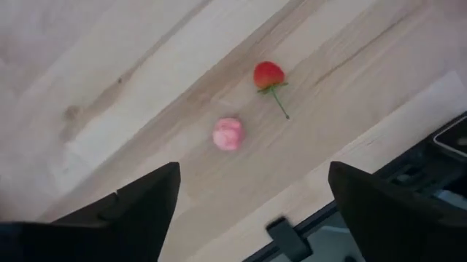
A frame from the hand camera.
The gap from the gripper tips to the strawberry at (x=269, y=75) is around 11 cm.
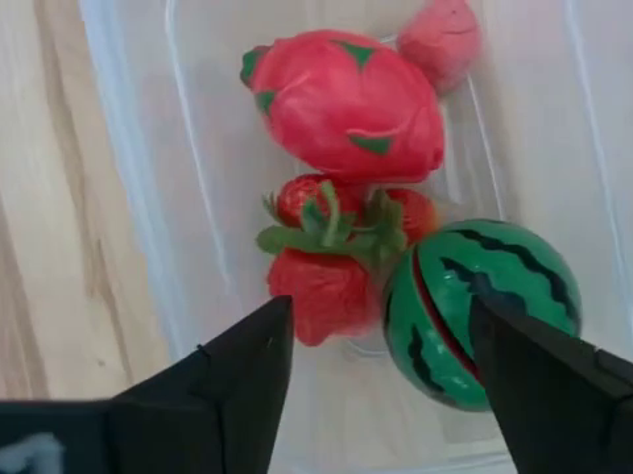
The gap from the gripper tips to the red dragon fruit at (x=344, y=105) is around 6 cm.
